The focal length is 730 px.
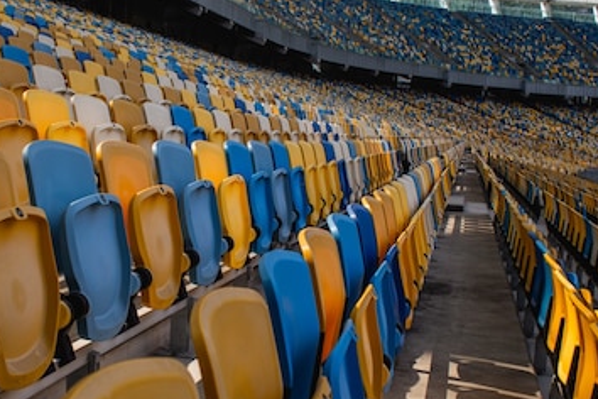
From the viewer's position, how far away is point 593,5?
50410 millimetres

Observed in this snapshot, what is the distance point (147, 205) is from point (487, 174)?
9591 mm

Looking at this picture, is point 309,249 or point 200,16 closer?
point 309,249

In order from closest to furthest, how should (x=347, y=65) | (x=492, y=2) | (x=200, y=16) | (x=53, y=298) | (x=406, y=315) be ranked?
(x=53, y=298)
(x=406, y=315)
(x=200, y=16)
(x=347, y=65)
(x=492, y=2)

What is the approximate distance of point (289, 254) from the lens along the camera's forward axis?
2.18 metres

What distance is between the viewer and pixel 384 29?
137 feet

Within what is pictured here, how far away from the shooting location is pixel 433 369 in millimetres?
3622

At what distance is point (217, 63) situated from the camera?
20.4 m

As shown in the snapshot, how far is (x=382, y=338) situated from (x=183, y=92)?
6139mm

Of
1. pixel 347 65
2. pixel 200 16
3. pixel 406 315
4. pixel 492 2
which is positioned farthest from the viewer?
pixel 492 2

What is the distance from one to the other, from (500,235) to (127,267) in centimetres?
506

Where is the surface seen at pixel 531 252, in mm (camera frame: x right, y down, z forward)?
(1291, 297, 4268)

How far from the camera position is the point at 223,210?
368 cm

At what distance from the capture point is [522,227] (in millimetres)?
4683

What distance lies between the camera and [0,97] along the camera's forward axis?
3775 mm

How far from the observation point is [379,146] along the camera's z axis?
36.9 feet

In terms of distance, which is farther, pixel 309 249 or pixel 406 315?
pixel 406 315

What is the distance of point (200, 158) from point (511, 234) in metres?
2.77

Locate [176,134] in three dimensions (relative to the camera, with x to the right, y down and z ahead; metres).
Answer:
(-0.86, -0.46, 5.10)

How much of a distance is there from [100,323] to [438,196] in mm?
6259

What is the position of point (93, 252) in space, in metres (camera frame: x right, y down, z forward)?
(-0.70, 0.18, 2.46)

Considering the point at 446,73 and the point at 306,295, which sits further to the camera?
the point at 446,73

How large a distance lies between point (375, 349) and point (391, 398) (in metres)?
0.89
